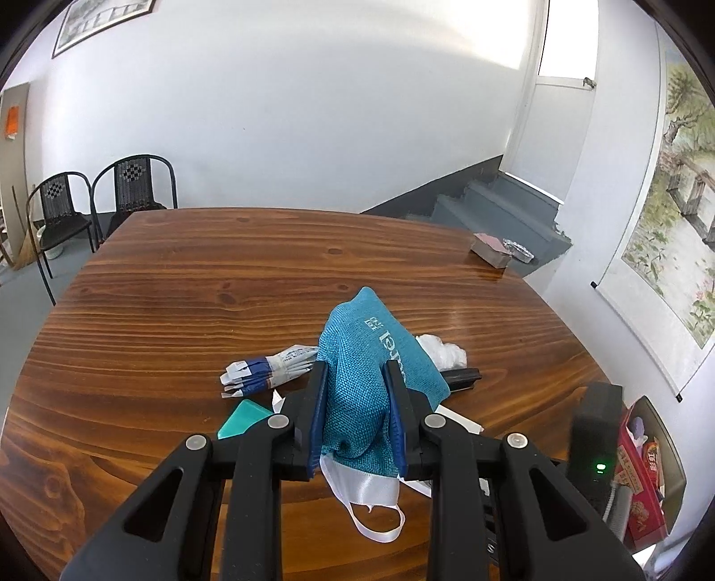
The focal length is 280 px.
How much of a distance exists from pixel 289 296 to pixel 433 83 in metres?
1.820

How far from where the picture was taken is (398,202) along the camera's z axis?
1.896m

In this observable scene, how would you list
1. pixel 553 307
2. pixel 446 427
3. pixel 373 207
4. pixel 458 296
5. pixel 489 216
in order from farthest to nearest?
pixel 373 207
pixel 489 216
pixel 553 307
pixel 458 296
pixel 446 427

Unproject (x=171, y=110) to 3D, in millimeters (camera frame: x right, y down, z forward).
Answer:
(-1140, -1188, 1134)

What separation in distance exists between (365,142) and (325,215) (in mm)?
1246

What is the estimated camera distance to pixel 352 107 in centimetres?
140.9

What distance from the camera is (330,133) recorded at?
4.930 feet

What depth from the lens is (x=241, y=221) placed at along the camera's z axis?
21.40 inches

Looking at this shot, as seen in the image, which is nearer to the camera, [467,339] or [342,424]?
[342,424]

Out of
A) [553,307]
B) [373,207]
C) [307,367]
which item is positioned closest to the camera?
[307,367]

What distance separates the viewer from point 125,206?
1204mm

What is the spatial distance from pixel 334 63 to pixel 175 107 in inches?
40.19

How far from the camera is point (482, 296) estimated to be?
0.490 m

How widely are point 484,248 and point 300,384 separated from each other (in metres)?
0.569

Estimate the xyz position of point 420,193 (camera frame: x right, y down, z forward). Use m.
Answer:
(0.496, -0.774, 1.870)

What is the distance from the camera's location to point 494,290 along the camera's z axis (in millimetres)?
519

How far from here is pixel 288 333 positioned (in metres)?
0.325

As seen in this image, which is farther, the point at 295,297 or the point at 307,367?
the point at 295,297

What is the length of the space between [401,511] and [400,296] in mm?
313

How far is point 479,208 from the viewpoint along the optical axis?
5.651 feet

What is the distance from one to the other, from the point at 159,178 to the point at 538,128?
2648mm

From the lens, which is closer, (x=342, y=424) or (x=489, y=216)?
(x=342, y=424)

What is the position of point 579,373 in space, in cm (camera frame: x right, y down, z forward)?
(41.0, 13.5, 35.7)
